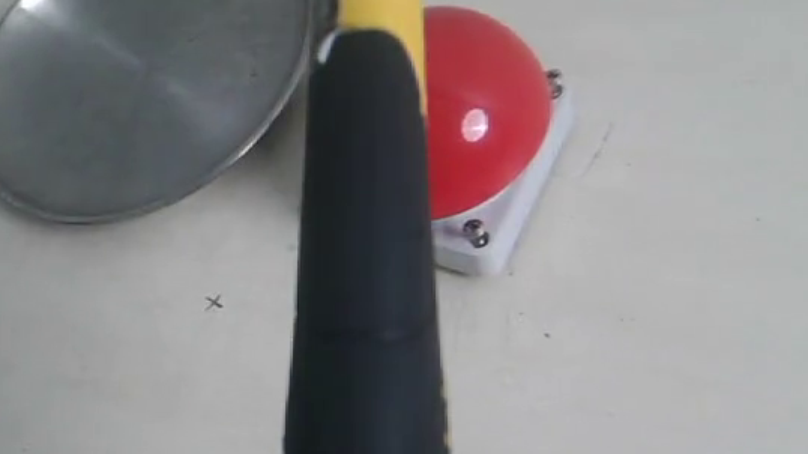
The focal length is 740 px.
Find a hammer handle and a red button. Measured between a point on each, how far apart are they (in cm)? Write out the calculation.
Hammer handle: at (364, 290), depth ≈ 8.2 cm
Red button: at (487, 102), depth ≈ 25.8 cm
Difference in the image plane ≈ 8.5 cm
Depth difference = 25.8 - 8.2 = 17.6 cm
Distance = √(difference in the image plane² + depth difference²) = √(8.5² + 17.6²) = 19.5 cm
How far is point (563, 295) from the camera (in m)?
0.286
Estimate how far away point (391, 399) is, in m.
0.078
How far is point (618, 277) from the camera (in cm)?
28.2
